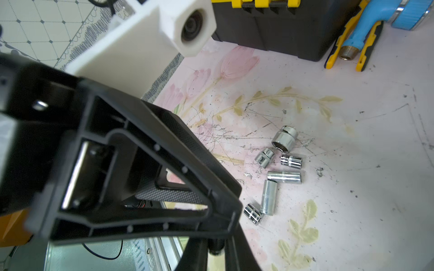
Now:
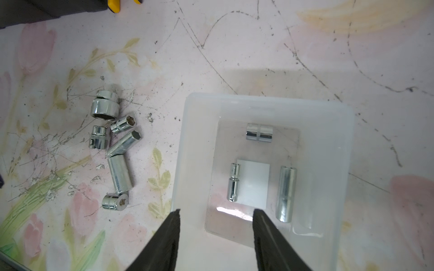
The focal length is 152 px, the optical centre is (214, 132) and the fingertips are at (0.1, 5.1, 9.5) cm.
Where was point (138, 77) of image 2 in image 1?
[324, 130]
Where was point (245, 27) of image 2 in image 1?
out of view
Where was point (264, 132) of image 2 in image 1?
out of view
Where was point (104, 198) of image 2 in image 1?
[248, 206]
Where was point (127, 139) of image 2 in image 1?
[293, 177]
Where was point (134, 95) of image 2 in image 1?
[311, 143]
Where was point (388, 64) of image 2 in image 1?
out of view
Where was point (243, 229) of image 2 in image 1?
out of view
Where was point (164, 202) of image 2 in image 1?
[298, 252]
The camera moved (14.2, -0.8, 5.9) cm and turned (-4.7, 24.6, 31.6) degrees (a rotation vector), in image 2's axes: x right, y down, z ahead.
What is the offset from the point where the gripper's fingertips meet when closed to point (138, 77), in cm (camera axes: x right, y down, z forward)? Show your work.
Match in image 1: (324, 130)
Lens distortion: small
Corrected for the turn = (324, 130) rotated by (4.7, -24.6, -31.6) degrees = (231, 86)
Parallax in x = 231 - 138 = 93 px
Pixels from centre = 231 - 214 = 17 px
Depth = (focal length * move right - pixels from centre * move ahead) / parallax = (152 * 14.2 - 17 * 5.9) / 93 = (2158.4 - 100.3) / 93 = 2058.1 / 93 = 22.1 cm
Right of the camera ≈ -11.1 cm
Down from the camera ≈ -7.5 cm
Offset = (right, down, depth) - fingertips = (-11.1, -7.5, 22.1) - (0.1, 5.1, 9.5) = (-11.2, -12.6, 12.6) cm
Would closing now pinch that exact spot? no
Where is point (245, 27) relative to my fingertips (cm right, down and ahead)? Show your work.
Match in image 1: out of view, so can't triangulate
Estimated depth ≈ 18.2 cm
Right of the camera ≈ 3.7 cm
Down from the camera ≈ -11.7 cm
Offset = (right, down, depth) - fingertips = (3.7, -11.7, 18.2) - (0.1, 5.1, 9.5) = (3.6, -16.8, 8.7) cm
Would closing now pinch that exact spot? no
